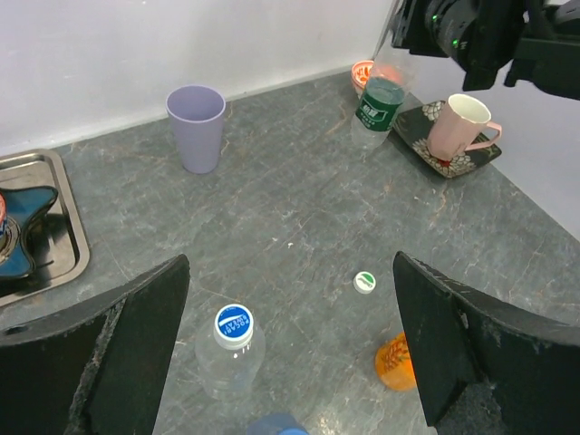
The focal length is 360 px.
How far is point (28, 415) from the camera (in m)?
0.06
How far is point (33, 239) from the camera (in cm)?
49.5
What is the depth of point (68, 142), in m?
0.61
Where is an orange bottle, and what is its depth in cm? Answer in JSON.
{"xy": [393, 366], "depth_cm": 42.9}
